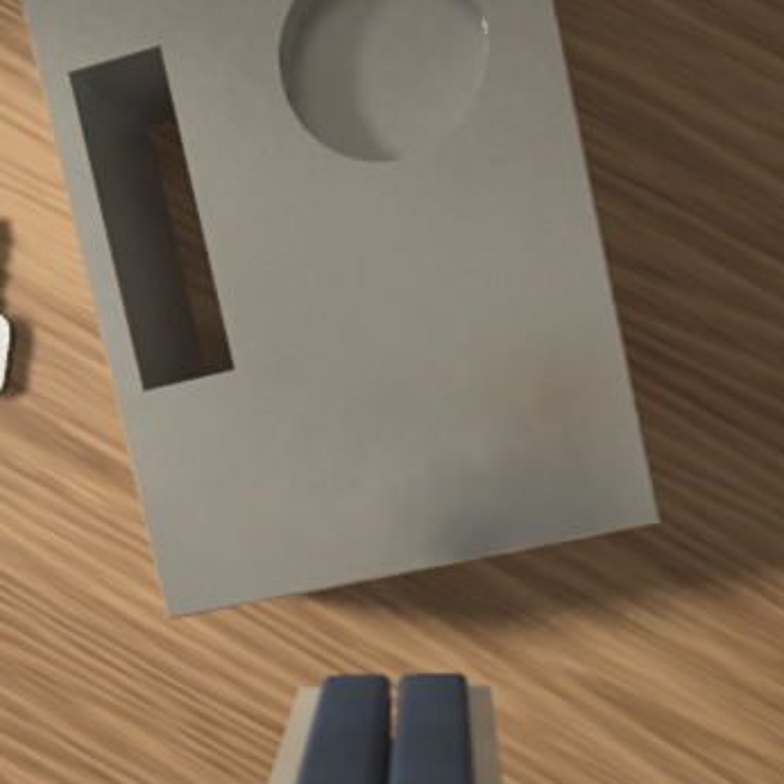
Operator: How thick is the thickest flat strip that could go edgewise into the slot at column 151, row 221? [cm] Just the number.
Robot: 2.0
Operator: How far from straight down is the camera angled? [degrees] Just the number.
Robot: 9
